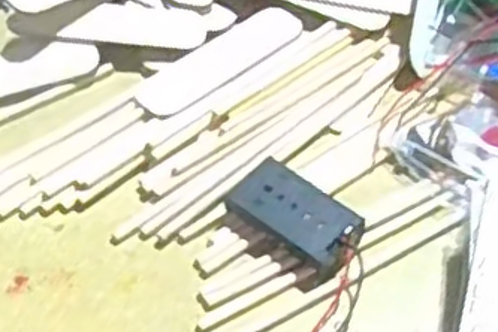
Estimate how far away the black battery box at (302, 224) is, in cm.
42.8
